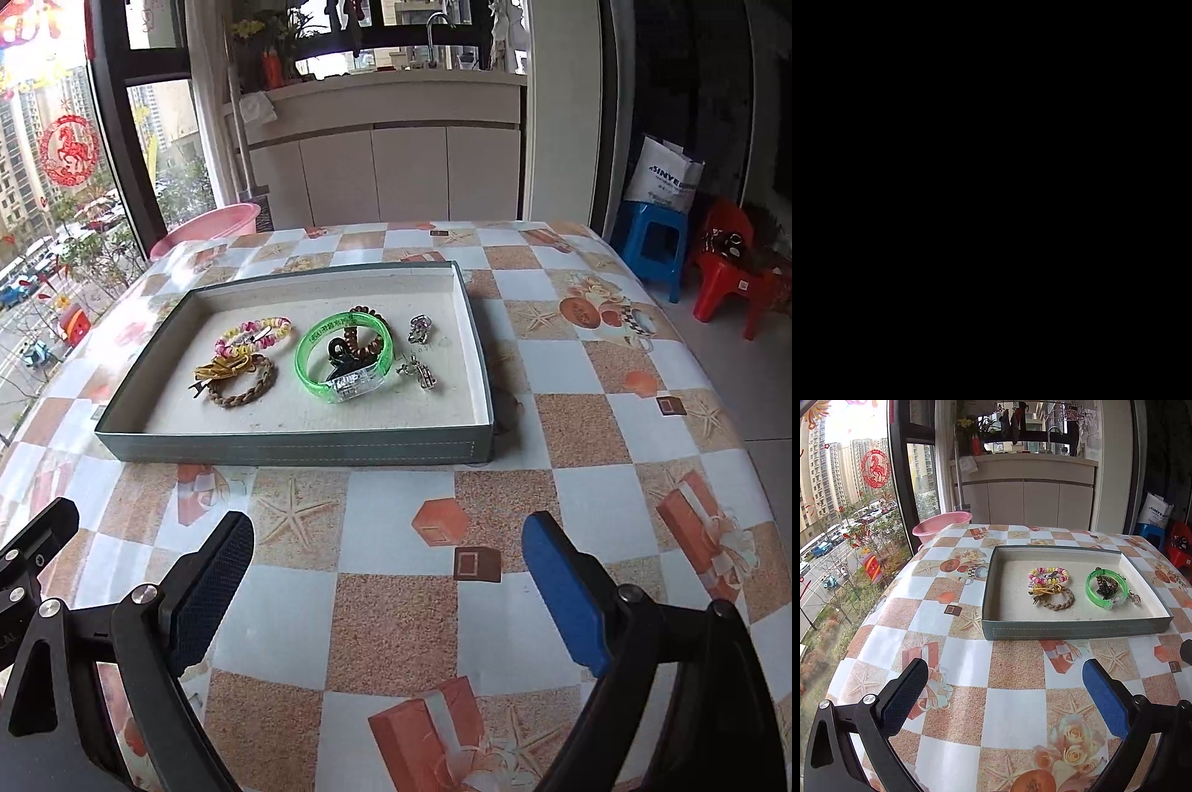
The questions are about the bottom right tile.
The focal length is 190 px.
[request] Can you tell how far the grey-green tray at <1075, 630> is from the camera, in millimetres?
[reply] 212 millimetres.
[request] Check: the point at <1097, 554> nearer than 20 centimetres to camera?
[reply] No.
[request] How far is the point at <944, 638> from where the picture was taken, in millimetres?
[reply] I'd estimate 239 millimetres.
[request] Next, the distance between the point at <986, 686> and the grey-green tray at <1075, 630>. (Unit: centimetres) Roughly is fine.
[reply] Best guess: 12 centimetres.
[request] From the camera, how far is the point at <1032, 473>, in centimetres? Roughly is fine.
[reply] That's 121 centimetres.
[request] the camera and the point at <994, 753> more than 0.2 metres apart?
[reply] No.
